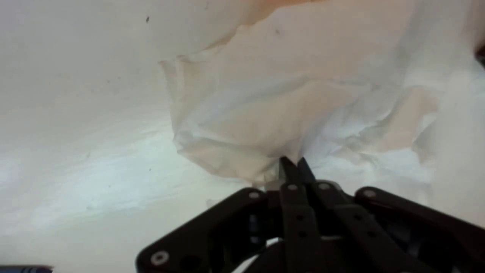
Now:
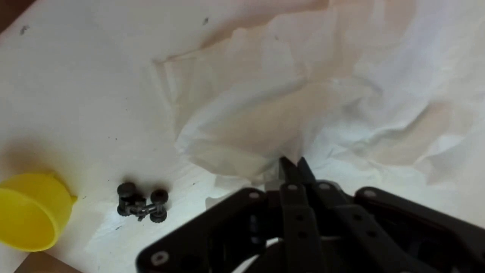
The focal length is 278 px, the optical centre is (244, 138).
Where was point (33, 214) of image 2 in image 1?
out of view
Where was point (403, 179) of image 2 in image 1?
[185, 186]
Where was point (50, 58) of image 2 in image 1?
out of view
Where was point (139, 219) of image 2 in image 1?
out of view
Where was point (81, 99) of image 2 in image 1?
out of view
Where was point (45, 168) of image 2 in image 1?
out of view
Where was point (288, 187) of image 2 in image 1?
on the gripper
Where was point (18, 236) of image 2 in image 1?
out of view
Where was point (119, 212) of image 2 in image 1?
out of view
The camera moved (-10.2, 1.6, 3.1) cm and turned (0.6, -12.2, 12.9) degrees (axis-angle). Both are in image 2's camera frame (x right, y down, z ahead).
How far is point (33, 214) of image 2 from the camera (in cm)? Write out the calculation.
Same point in image 1: out of view, so can't triangulate
Estimated depth ≈ 22.3 cm
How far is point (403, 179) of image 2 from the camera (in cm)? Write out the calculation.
Same point in image 1: (185, 186)
Lens distortion: small
Corrected for the turn = (185, 186) rotated by (-0.6, 12.2, -12.9) degrees = (257, 193)
Shift in x = 257 - 403 = -146 px
Pixels from centre = 257 - 244 = 13 px
Depth = (focal length · move right - pixels from centre · move ahead) / shift = (278 · (-10.2) - 13 · 3.1) / (-146) = (-2835.6 - 40.3) / (-146) = -2875.9 / (-146) = 19.7 cm
